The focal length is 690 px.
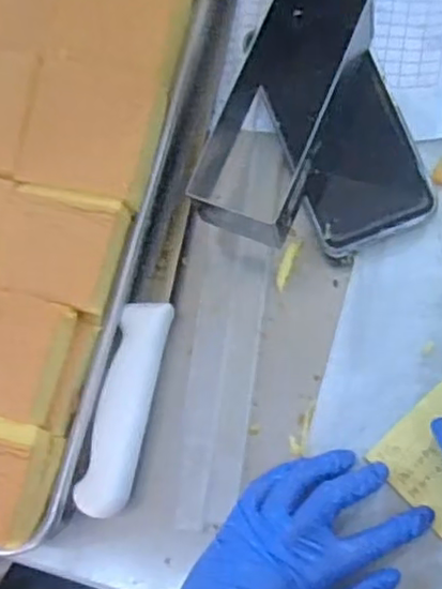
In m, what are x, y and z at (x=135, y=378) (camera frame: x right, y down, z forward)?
(-0.054, 0.055, 0.446)

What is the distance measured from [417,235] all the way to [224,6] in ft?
0.729

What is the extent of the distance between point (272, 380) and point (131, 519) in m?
0.133

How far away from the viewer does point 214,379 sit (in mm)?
458

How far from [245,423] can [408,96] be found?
0.242 m

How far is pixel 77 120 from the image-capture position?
46.8cm

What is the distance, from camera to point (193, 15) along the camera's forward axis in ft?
1.639

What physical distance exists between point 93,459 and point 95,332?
80 millimetres

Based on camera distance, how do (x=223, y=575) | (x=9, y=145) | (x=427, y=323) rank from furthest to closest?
(x=9, y=145) → (x=427, y=323) → (x=223, y=575)

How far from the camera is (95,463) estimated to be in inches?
16.97

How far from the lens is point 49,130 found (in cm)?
47.1

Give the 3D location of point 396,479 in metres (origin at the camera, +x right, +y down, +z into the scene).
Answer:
(0.108, 0.113, 0.403)

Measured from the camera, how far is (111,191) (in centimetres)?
44.5

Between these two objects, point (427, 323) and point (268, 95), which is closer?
point (427, 323)

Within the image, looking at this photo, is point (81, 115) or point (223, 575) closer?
point (223, 575)

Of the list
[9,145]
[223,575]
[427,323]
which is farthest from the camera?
[9,145]

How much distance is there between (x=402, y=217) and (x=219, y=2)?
8.29 inches

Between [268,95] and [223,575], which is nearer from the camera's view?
[223,575]

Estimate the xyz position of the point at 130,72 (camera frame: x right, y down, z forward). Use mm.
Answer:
(-55, -135, 466)

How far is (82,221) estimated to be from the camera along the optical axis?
1.448 ft

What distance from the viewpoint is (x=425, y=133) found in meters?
0.457

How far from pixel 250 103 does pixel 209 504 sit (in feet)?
0.870

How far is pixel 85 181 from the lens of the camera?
450 millimetres
